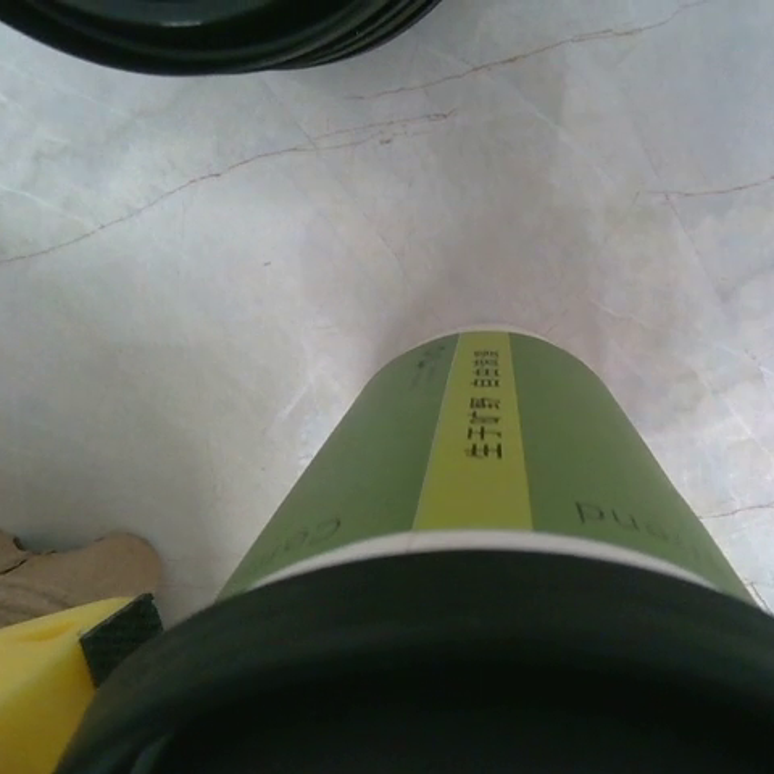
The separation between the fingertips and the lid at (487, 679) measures 4 centimetres.
